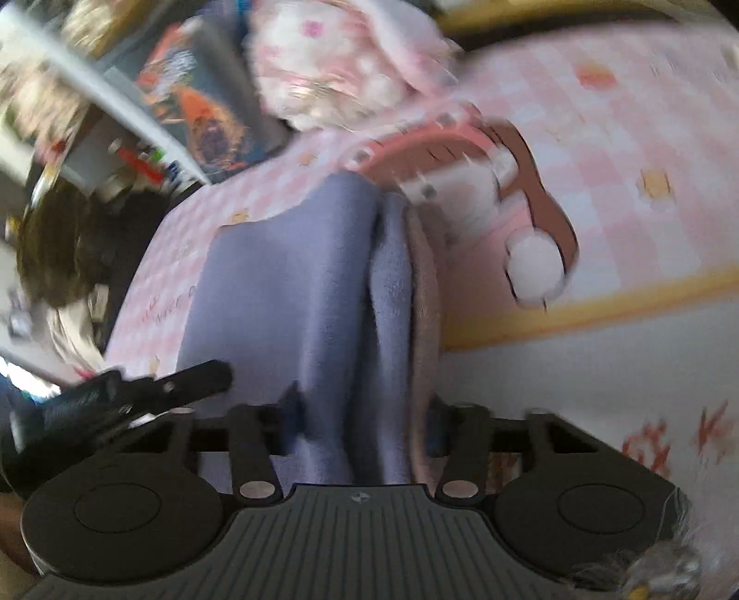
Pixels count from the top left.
(1) The spot at pixel (75, 442) — depth? No need to be exact. Answer in a sentence.
Solution: The range from the camera to the spot at pixel (75, 442) is 4 inches.
(2) Need depth of the spot at pixel (551, 162) from the camera. No need to be exact. Answer in a sentence.
Solution: Seen from the camera, the spot at pixel (551, 162) lies at a depth of 7 inches.
(3) Which lies at the greater depth: the spot at pixel (402, 36) or the spot at pixel (634, 331)? Answer in a sentence.
Solution: Comparing the spot at pixel (634, 331) and the spot at pixel (402, 36), the more distant object is the spot at pixel (402, 36).
(4) Tell me if the spot at pixel (259, 454) is farther away than the spot at pixel (308, 15). Write 1 for yes and 0 for no.
Solution: 0
(5) Distance of the spot at pixel (142, 562) from camera < 0.8 inches? Write 1 for yes and 0 for no.
Solution: 0
(6) Measure the spot at pixel (75, 442) to the spot at pixel (142, 562), straight line. No need to be exact. Answer in a sentence.
Solution: Going straight from the spot at pixel (75, 442) to the spot at pixel (142, 562) covers 5 inches.
